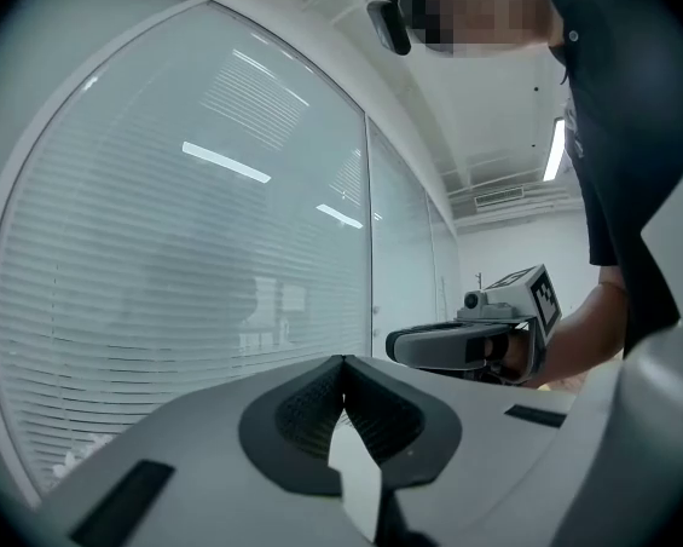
At what distance from the camera does point (400,196) appear, in inches? Just the number. 44.8
quick check: point (469,254) or point (368,212) closer to cam? point (368,212)
Which is closest to the camera between point (232,236) and point (485,243)? point (232,236)
Say the depth of point (278,206). I need it in inches. Just the number. 18.9
